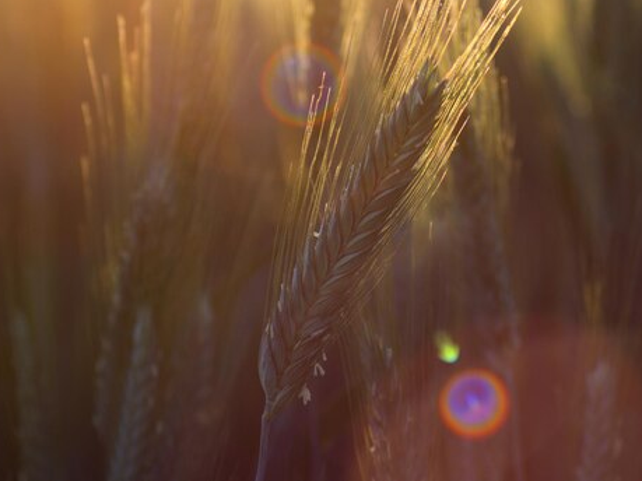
teleop here, will the wheat ear at x=344, y=248 fit between the pads at 2.6 centimetres open? Write 1 for yes and 0 for no.
Answer:
1
Could you tell me how far apart the wheat stalk at x=379, y=176 and the wheat ear at x=344, y=248 really are?
Answer:
Straight line: 1.9 centimetres.
What is the length of the wheat ear at x=344, y=248 at its widest or tallest, whichever is longer?
Answer:
It measures roughly 9.0 centimetres.
